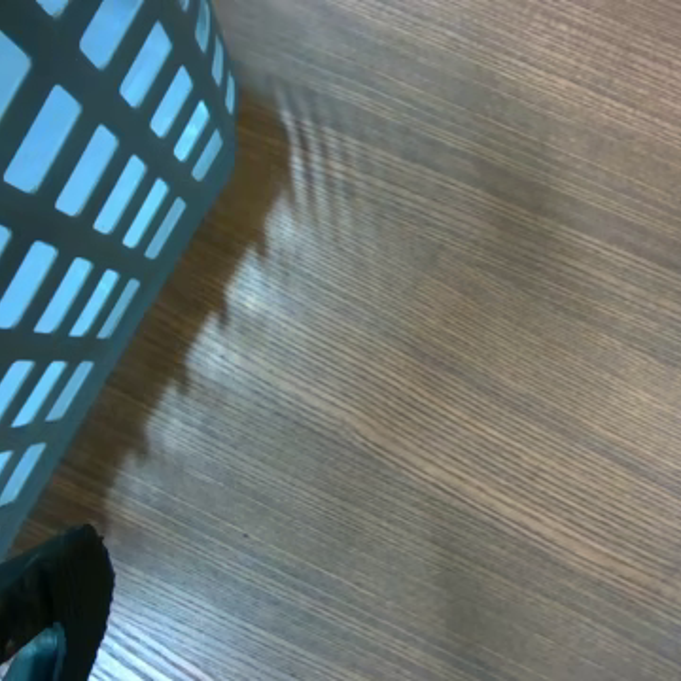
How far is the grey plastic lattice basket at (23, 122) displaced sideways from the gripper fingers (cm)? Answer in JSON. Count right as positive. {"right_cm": -8.9}
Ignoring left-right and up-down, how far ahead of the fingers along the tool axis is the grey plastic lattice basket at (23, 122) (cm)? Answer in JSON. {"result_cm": 7.6}
